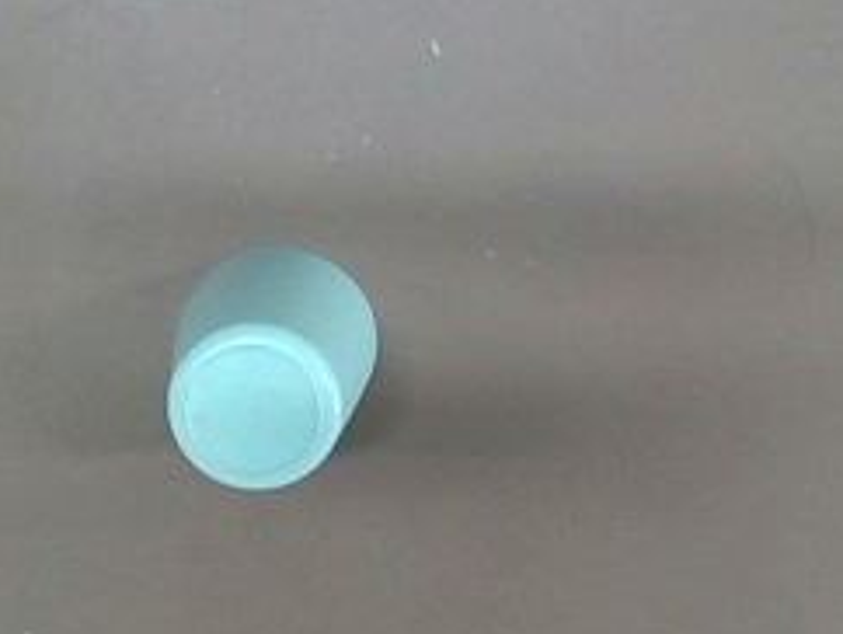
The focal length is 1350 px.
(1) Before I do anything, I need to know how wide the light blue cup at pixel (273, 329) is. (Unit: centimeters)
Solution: 6.4 cm
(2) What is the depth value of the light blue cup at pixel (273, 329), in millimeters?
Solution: 430 mm
